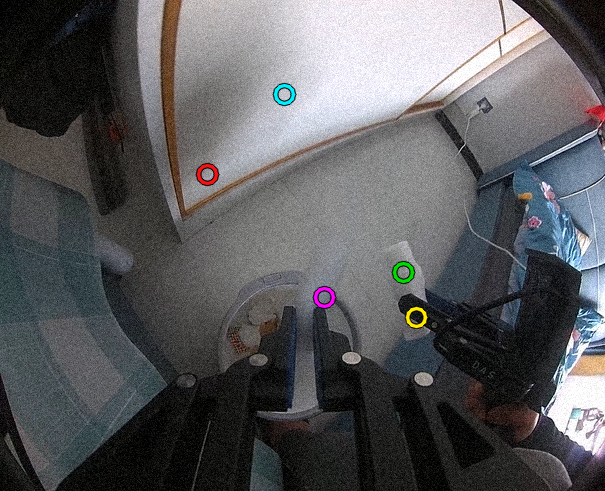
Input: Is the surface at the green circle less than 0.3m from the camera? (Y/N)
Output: Y
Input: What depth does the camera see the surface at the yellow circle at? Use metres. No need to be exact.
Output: 0.18
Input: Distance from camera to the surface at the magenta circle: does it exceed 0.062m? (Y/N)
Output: Y
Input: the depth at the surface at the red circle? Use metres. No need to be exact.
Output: 0.30
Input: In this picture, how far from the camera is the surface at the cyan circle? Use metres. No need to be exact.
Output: 0.24
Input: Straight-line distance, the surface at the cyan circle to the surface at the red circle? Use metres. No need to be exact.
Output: 0.15
